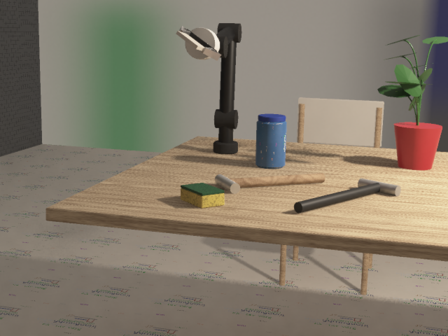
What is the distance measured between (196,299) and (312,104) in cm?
113.1

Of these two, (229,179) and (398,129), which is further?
(398,129)

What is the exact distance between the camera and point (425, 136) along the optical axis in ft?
6.662

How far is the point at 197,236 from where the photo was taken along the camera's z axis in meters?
4.060

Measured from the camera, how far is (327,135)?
11.586ft

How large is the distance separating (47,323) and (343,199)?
164.8 cm

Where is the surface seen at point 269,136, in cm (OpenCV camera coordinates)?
(12.9, -8.9, 201.6)

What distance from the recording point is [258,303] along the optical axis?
3.103 metres

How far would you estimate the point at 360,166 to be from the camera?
6.922 ft

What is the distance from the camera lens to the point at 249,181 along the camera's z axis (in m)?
1.783

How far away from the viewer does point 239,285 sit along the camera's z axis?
10.880ft

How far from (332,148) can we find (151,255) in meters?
1.584

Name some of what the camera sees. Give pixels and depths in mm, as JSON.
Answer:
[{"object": "hammer", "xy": [267, 181], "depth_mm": 1800}, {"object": "jar", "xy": [271, 141], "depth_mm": 2017}]

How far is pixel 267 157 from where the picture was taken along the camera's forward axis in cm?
202.8

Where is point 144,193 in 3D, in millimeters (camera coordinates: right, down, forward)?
(-193, 62, 1709)

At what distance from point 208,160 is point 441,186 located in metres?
0.687

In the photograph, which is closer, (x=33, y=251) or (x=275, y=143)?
(x=275, y=143)

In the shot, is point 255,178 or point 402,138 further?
point 402,138
